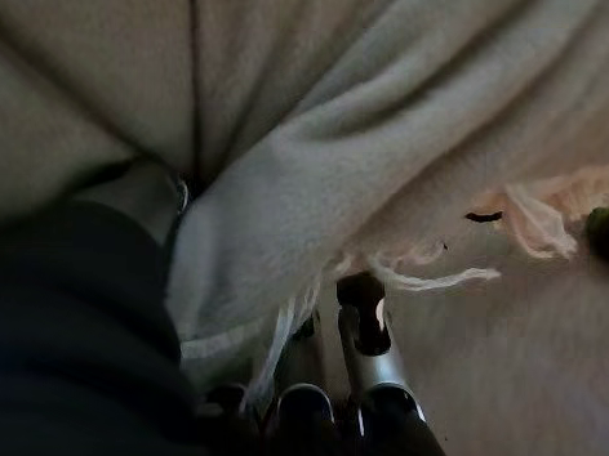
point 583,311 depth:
0.43 meters.
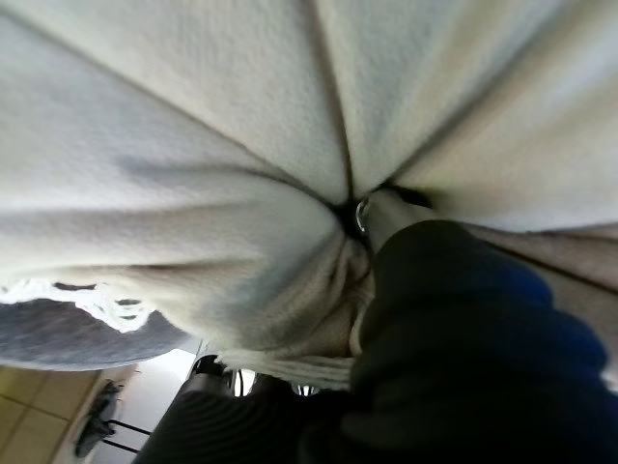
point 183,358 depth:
1.48 meters.
